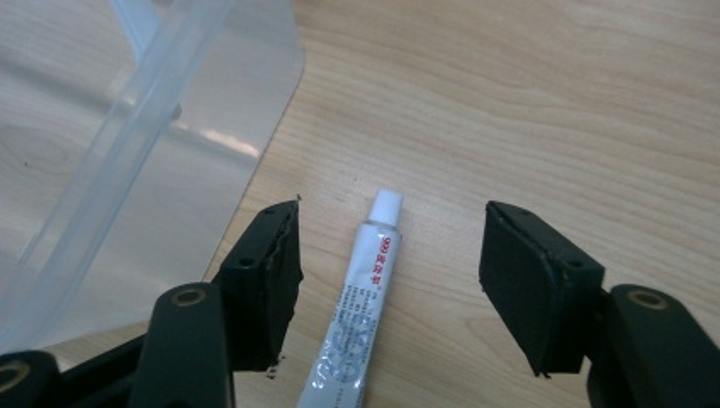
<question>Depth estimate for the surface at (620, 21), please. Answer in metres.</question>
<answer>about 0.212 metres</answer>
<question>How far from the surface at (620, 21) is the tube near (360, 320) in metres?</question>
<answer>about 0.223 metres</answer>
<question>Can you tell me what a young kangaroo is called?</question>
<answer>A young kangaroo is called a joey.</answer>
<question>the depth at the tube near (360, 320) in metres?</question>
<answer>about 0.167 metres</answer>
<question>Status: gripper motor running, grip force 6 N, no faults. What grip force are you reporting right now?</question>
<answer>My grip force is 6 N.</answer>
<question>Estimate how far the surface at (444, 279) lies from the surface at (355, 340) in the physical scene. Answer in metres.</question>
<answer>about 0.054 metres</answer>
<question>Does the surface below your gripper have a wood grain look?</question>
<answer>Yes, it does.</answer>
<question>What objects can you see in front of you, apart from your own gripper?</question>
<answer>A small capped tube and a clear plastic container.</answer>
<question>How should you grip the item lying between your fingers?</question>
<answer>Gently, so the contents don't squeeze out.</answer>
